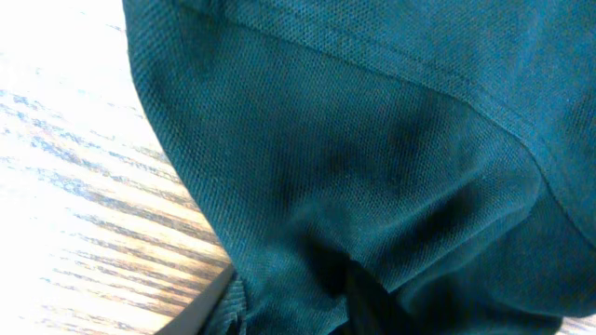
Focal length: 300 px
What's the z-distance of the spot at (575,245) from the camera (cm)? A rough figure will do. Answer in a sentence.
The camera is 11 cm from the spot at (575,245).
How far back from the lens is the spot at (135,294) (cm)? A rough figure will do. Tell me briefly.
Roughly 11 cm.
how far away is the spot at (58,254) from the camera in this shot
Report lengths in cm. A rough figure will do. Answer in a sentence.
Its depth is about 10 cm.
Is the gap between the camera and the spot at (22,16) smaller than 12 cm?
yes
How far is the spot at (507,234) from me, looking through this camera (cm)? A rough figure will do. Tell me briefly.
11 cm from the camera.
How far apart, point to point, are the spot at (570,22) and the spot at (507,234) (cm)? A rough figure will do. Tell me briefly.
Roughly 7 cm in a straight line.
Estimate the camera's range to the spot at (570,22). Report lengths in cm. A rough figure will do. Tell me briefly.
9 cm, roughly.
